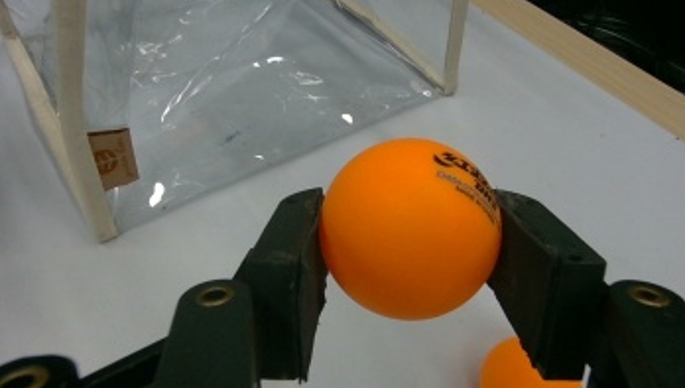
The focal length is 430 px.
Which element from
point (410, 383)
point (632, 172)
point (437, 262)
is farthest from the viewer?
point (632, 172)

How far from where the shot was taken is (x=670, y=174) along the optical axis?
0.901ft

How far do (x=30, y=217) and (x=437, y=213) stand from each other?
0.805 feet

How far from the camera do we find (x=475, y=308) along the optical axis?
0.691 ft

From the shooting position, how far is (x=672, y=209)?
25.5 cm

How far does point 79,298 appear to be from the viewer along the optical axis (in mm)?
208

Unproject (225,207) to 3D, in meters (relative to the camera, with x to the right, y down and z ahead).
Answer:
(-0.065, 0.008, 0.244)

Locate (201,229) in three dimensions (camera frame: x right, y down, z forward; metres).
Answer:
(-0.075, 0.019, 0.235)

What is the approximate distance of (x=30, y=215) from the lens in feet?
0.773

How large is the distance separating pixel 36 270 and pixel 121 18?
223 millimetres

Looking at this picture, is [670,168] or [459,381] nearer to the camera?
[459,381]

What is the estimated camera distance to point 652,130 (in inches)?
11.85

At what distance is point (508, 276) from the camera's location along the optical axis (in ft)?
0.265

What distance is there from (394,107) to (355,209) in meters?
0.243

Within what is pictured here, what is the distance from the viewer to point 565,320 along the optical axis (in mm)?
67

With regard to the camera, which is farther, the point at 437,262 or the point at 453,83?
the point at 453,83

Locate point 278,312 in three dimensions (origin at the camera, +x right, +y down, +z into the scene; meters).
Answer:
(-0.010, 0.018, 0.067)

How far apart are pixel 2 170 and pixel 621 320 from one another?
0.995 feet

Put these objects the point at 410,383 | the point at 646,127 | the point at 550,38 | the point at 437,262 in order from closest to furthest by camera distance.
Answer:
1. the point at 437,262
2. the point at 410,383
3. the point at 646,127
4. the point at 550,38

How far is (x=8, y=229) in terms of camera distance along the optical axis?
0.753 feet

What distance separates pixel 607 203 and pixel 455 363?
14.8cm

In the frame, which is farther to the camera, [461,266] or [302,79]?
[302,79]

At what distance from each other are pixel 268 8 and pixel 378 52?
0.108m
